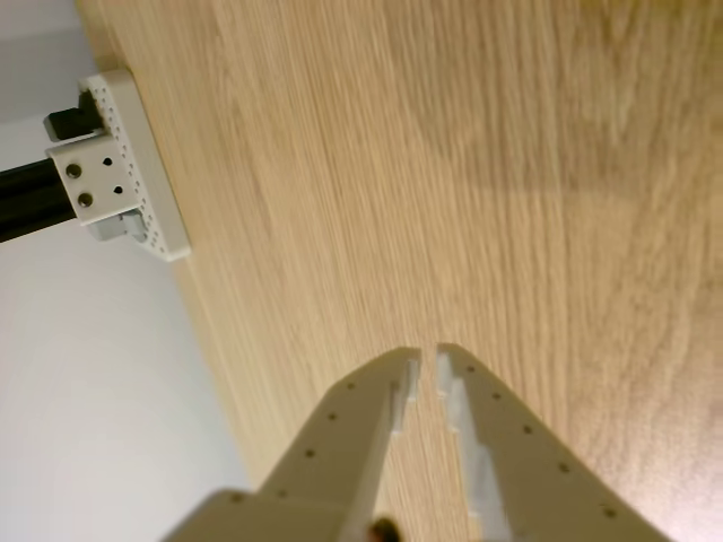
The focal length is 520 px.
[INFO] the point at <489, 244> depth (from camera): 15.2cm
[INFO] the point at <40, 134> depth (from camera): 42.8cm
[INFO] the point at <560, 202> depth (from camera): 12.8cm
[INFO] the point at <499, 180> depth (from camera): 14.0cm
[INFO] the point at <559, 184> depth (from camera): 12.6cm
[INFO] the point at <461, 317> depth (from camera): 17.4cm
